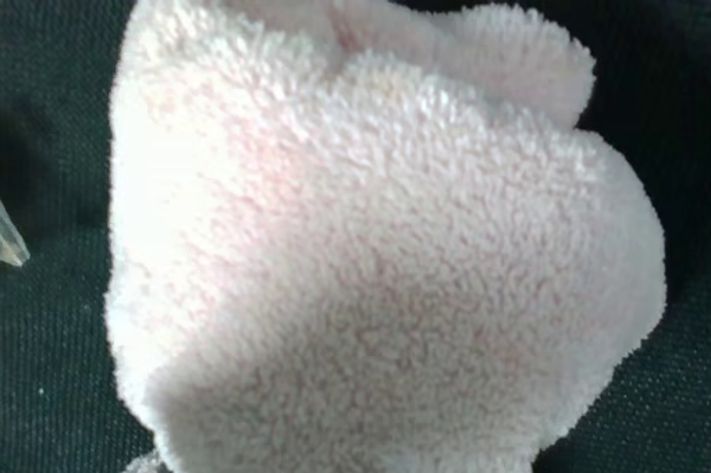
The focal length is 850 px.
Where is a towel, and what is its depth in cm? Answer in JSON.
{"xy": [386, 274], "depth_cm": 12.1}
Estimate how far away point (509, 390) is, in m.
0.135
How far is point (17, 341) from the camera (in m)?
0.219
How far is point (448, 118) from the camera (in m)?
0.118
